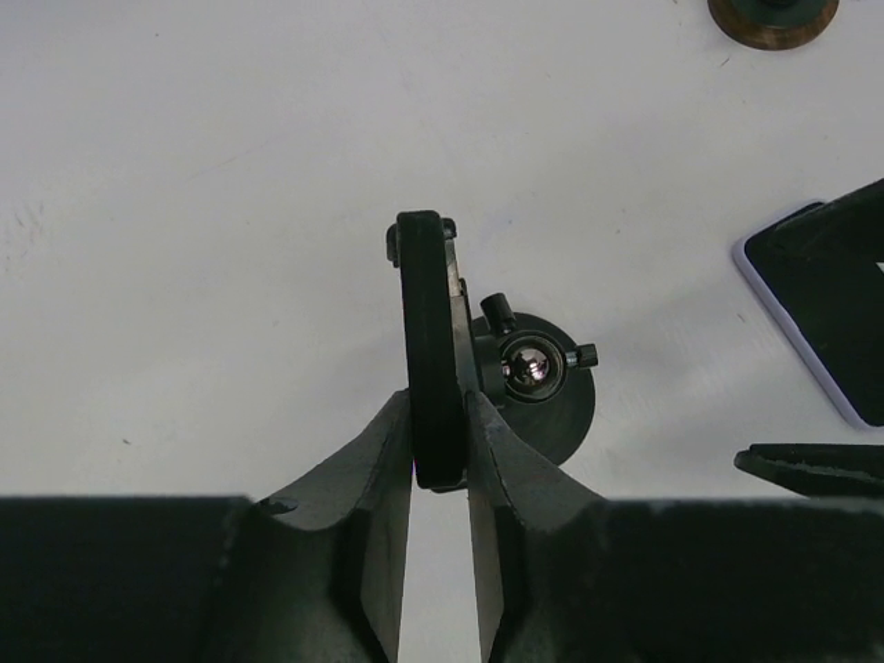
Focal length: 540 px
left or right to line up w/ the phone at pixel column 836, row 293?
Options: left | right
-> right
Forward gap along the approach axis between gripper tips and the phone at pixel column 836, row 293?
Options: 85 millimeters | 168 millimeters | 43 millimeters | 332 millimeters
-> 168 millimeters
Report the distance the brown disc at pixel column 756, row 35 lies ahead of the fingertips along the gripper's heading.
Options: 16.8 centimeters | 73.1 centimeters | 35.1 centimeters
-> 35.1 centimeters
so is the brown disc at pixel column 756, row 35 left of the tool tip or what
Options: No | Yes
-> No
